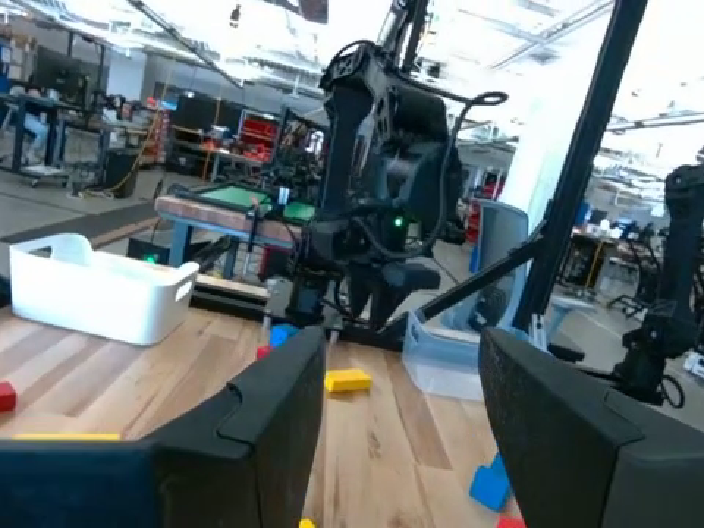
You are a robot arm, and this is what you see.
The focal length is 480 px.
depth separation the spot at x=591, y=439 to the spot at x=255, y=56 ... 4.5m.
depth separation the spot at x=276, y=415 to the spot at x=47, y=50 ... 4.6m.
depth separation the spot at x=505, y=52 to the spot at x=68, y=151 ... 0.7m.
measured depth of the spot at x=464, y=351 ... 0.6m.
